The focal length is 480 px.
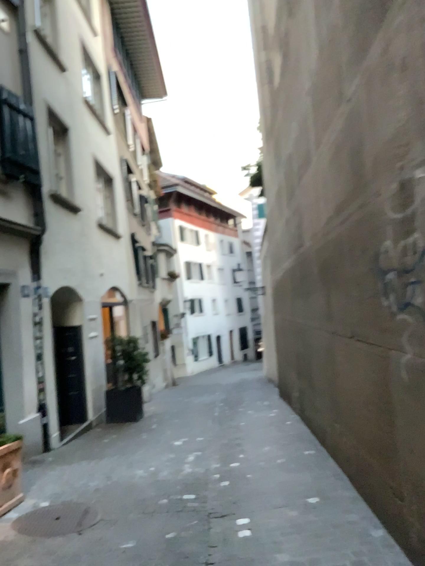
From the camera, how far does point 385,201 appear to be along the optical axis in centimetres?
258

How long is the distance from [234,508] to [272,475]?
0.83 meters

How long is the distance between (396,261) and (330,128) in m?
1.84

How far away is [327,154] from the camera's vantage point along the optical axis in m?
4.06

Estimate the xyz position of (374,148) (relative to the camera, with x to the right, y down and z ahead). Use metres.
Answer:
(0.93, -0.74, 2.72)

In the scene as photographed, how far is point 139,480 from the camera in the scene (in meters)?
4.72

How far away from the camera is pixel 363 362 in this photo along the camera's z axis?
3.34 metres

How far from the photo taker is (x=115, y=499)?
13.7ft

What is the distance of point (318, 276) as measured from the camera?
480 cm

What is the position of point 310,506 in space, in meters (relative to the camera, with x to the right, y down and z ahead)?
(0.75, 1.75, 3.62)

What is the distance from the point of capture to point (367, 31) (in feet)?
8.95

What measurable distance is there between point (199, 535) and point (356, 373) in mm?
1605

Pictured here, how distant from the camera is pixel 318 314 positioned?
16.2 feet

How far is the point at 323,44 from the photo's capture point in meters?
3.95

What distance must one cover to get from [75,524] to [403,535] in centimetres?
240

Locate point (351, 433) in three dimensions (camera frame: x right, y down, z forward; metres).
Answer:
(1.13, 1.26, 3.81)
